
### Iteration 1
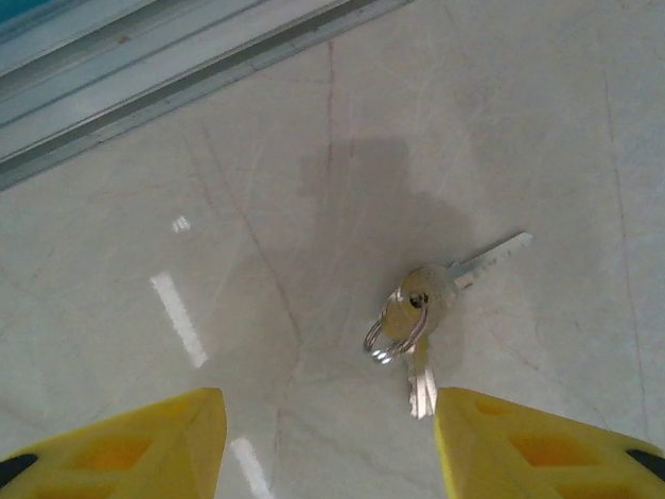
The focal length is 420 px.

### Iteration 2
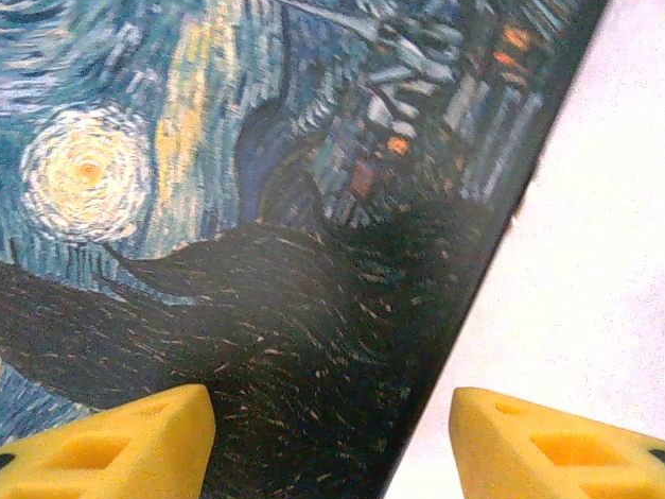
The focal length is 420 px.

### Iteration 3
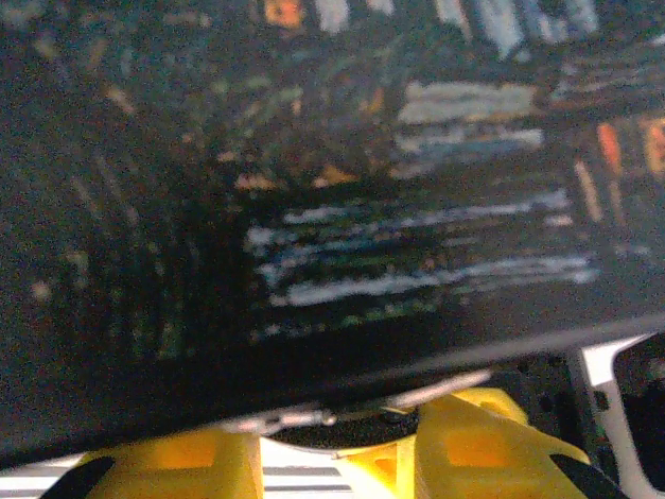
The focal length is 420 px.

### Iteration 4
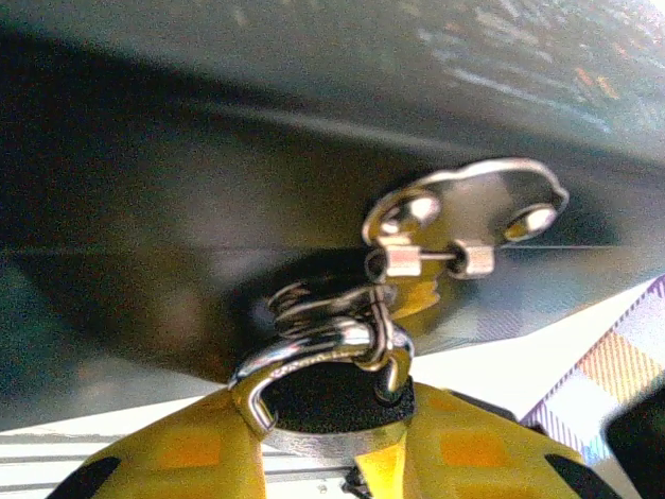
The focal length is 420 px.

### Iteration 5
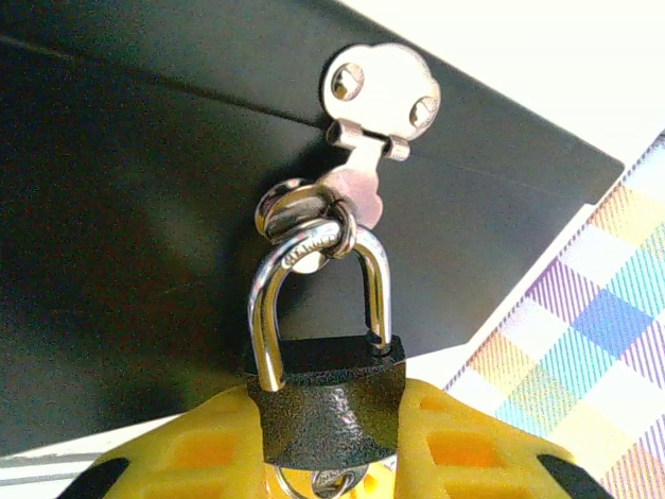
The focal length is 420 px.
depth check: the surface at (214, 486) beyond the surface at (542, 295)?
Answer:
no
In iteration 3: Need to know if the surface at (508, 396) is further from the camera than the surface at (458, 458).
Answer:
yes
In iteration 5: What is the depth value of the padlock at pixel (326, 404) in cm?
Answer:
7
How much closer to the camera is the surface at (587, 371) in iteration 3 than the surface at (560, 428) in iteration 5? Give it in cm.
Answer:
54
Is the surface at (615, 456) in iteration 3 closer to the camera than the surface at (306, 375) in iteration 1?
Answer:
no
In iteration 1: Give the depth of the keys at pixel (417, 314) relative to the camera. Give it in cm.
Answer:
11
